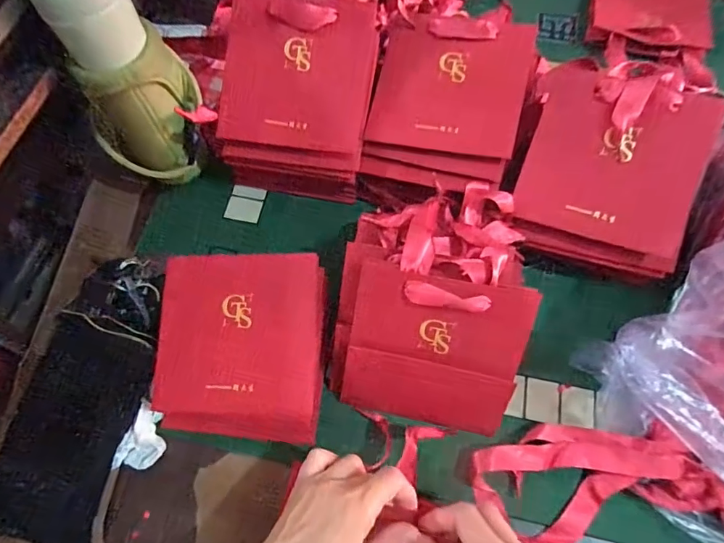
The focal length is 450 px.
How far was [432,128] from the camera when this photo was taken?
454 mm

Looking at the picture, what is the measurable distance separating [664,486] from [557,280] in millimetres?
199

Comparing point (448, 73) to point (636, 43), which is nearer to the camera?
point (448, 73)

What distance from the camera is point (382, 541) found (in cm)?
29.9

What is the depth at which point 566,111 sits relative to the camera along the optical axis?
43.8 centimetres

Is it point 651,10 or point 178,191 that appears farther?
point 651,10

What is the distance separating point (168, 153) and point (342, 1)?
221mm

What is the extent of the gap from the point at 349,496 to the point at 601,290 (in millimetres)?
316

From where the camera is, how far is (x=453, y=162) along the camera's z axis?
455mm

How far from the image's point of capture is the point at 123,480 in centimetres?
37.0

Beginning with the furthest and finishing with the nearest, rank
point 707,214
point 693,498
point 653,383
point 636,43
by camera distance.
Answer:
1. point 636,43
2. point 707,214
3. point 693,498
4. point 653,383

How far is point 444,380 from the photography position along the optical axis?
389 millimetres

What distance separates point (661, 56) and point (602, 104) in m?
0.255

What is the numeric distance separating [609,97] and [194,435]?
18.79 inches

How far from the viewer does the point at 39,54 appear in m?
0.368

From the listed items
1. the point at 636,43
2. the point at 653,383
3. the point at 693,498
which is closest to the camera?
the point at 653,383

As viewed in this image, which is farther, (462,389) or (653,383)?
(462,389)

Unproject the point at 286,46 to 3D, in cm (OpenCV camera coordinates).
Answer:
(-7.4, -21.3, 44.2)

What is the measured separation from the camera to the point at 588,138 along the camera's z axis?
1.402ft

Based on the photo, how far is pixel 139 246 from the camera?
46.4 cm

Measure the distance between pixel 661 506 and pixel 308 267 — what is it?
34.8 centimetres

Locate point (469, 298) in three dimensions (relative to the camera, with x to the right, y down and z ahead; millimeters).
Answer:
(81, 22, 352)

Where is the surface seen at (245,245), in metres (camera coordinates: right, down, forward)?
(-0.127, -0.027, 0.478)
